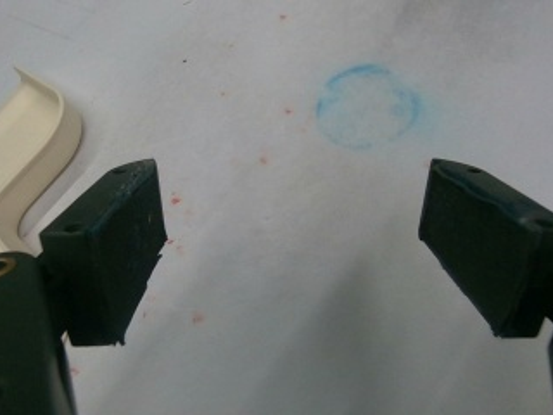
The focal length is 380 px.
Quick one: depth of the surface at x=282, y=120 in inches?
7.2 in.

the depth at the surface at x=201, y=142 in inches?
7.5 in.

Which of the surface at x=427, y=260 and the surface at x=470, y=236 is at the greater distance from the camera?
The surface at x=427, y=260.

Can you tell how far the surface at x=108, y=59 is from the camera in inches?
9.8 in.

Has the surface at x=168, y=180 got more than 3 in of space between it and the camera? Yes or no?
Yes.

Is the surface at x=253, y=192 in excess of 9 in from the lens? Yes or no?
No.

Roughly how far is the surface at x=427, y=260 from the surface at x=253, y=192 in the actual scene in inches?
3.0 in.

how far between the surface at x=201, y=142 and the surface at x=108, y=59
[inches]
4.6 in.

